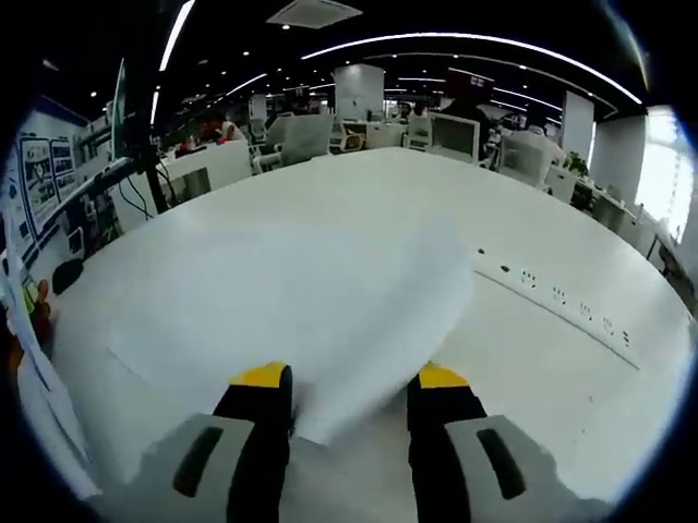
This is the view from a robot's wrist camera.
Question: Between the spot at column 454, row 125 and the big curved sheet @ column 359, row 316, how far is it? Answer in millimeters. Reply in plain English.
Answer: The distance separating the big curved sheet @ column 359, row 316 and the spot at column 454, row 125 is roughly 1616 millimeters.

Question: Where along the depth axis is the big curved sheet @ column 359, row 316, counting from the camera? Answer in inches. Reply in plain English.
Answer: The depth of the big curved sheet @ column 359, row 316 is 6.1 inches.

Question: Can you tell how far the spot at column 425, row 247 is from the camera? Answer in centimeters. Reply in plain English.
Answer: The distance from the camera to the spot at column 425, row 247 is 22.4 centimeters.

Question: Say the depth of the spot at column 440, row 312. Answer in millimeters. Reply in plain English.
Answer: Looking through the camera, the spot at column 440, row 312 is about 156 millimeters away.

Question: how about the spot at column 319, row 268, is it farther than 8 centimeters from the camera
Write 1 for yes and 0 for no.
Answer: 1

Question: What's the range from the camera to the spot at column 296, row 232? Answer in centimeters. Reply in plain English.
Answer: In this image, the depth of the spot at column 296, row 232 is roughly 24.9 centimeters.

